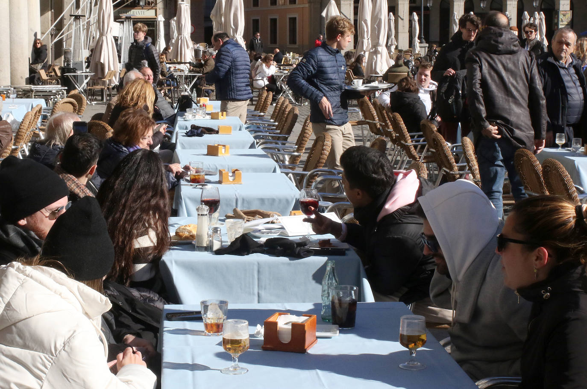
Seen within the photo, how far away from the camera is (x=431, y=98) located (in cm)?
1170

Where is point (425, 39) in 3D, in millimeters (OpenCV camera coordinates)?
(9968, -11713, 54344)

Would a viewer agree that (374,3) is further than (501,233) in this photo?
Yes

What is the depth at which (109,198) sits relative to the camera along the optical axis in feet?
11.5

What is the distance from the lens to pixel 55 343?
5.83ft

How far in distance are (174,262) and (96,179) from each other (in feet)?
7.26

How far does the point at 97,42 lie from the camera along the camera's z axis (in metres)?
15.8

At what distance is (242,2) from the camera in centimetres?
1445

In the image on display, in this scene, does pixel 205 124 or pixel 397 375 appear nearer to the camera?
pixel 397 375

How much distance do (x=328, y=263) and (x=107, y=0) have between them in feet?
49.4

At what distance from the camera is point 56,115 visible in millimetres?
5992

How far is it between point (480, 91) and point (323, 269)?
2.75m

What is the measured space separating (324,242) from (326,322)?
1098mm

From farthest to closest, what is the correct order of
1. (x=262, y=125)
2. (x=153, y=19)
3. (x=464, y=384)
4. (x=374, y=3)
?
1. (x=153, y=19)
2. (x=374, y=3)
3. (x=262, y=125)
4. (x=464, y=384)

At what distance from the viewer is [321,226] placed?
12.4 ft

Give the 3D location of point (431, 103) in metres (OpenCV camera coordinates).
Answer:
(2.10, -1.38, 10.93)

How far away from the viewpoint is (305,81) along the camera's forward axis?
719cm

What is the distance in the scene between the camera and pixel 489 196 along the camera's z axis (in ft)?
18.4

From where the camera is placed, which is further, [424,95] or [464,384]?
[424,95]

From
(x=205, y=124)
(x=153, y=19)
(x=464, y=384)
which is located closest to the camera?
(x=464, y=384)

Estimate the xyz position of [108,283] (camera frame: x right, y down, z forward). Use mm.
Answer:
(-822, 394, 3195)

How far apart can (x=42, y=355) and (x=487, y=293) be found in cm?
150

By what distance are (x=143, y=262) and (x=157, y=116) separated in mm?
5954
